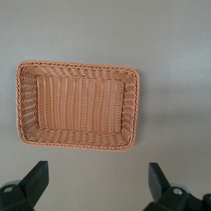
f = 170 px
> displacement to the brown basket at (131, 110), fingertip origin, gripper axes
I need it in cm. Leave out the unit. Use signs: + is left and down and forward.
-7.4, -2.5, 33.5
